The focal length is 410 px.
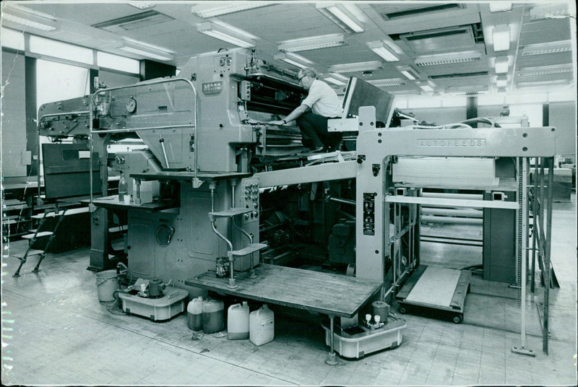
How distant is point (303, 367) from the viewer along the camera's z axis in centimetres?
276

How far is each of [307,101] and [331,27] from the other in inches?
141

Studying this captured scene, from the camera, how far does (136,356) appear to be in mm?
2930

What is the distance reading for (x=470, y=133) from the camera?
2949 mm

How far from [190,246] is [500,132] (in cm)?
277

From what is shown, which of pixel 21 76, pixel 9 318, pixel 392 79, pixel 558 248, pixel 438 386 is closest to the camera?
pixel 438 386

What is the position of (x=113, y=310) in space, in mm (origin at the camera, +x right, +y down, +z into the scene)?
(-1623, 1077, 3785)

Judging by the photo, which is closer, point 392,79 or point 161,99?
point 161,99

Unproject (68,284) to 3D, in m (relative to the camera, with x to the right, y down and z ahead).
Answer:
(-2.45, 1.01, 4.56)

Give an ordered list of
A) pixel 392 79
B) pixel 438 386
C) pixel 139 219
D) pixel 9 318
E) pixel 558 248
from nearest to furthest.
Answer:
pixel 438 386, pixel 9 318, pixel 139 219, pixel 558 248, pixel 392 79

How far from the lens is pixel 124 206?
12.6ft

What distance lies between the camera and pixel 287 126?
182 inches

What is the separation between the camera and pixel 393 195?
375 cm

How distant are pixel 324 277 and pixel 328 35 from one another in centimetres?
583

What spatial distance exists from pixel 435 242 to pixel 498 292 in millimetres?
2006

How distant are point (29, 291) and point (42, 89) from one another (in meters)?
4.81

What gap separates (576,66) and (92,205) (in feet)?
13.3

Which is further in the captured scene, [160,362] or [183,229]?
[183,229]

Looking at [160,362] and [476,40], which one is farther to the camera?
[476,40]

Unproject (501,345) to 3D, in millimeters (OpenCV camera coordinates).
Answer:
(1568, 1121, 3023)

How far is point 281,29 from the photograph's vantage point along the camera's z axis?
751 cm

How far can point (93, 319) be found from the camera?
141 inches

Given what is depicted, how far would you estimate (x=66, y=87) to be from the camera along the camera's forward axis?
826 cm
